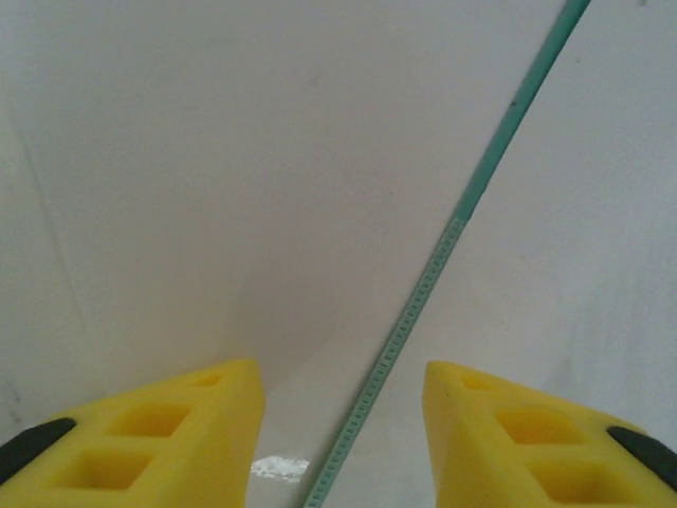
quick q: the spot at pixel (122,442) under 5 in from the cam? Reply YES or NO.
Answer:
YES
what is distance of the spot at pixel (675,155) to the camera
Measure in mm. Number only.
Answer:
132
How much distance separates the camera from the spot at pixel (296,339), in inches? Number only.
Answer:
3.7
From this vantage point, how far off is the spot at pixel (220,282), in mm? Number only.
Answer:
85
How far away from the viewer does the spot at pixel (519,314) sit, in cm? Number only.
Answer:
11.9
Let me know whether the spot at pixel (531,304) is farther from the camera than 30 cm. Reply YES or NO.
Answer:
NO
